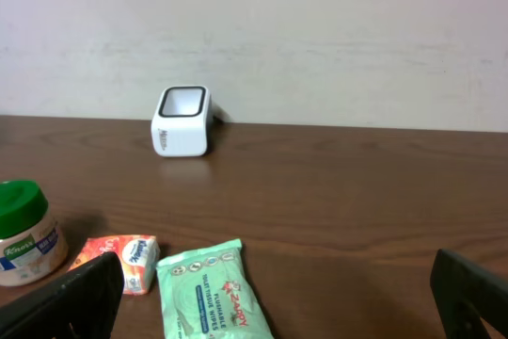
Q: If a sideways scanning beam hits the white barcode scanner at pixel [181, 121] after the green-lidded jar at pixel [20, 241], is it travelling toward the left or right?
(A) right
(B) left
A: A
Q: In a coordinate system for this image where y increases upward, would the green-lidded jar at pixel [20, 241] get a lower y value than the white barcode scanner at pixel [181, 121]?
(A) yes
(B) no
A: A
Q: Suppose both were swapped for identical balls at the same spots. Which ball would appear larger, the white barcode scanner at pixel [181, 121] or the green-lidded jar at pixel [20, 241]?
(A) the white barcode scanner
(B) the green-lidded jar
A: B
Q: Pulling the green-lidded jar at pixel [20, 241] to centre it in the picture: is the leading edge its right or left side?
(A) right
(B) left
A: A
Q: Gripper yanks the white barcode scanner at pixel [181, 121] sideways, camera view: which way does it go, right or left?
(A) left
(B) right
A: B
Q: Suppose the image were accidentally flipped left-to-right. On which side of centre would the small orange tissue pack at pixel [135, 248] then be, left or right?
(A) left
(B) right
A: B
